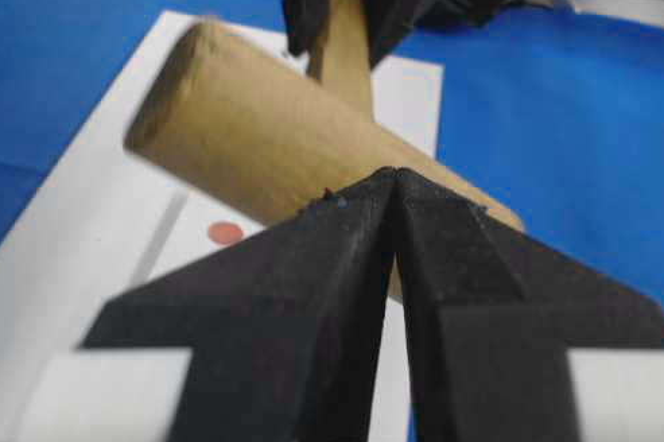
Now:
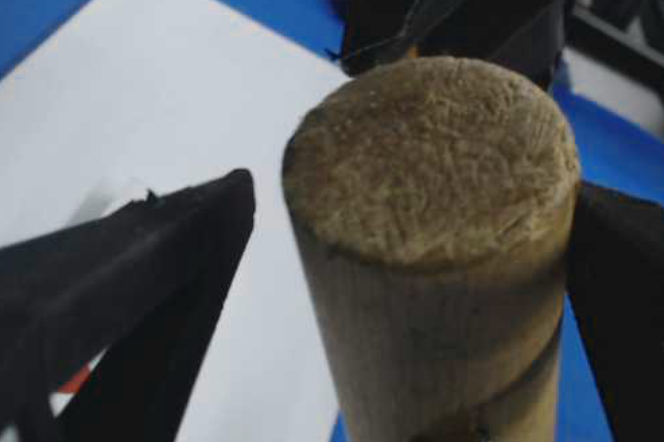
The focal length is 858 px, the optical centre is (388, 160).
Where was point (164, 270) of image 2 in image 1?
on the gripper
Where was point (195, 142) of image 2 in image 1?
hidden
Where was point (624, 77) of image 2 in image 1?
out of view
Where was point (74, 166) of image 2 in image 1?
[155, 178]
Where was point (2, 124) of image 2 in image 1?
[90, 161]
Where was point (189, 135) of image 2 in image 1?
hidden
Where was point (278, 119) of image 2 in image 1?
hidden
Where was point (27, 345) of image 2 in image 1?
on the gripper
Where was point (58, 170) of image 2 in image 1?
[143, 183]
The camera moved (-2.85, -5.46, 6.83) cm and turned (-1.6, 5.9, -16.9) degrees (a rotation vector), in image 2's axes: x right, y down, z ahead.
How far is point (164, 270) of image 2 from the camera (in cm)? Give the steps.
Match in image 1: it moves with the camera, so can't triangulate
Estimated depth ≈ 12.2 cm
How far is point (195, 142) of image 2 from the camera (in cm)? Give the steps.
Match in image 1: hidden, so can't triangulate
Estimated depth ≈ 48.0 cm
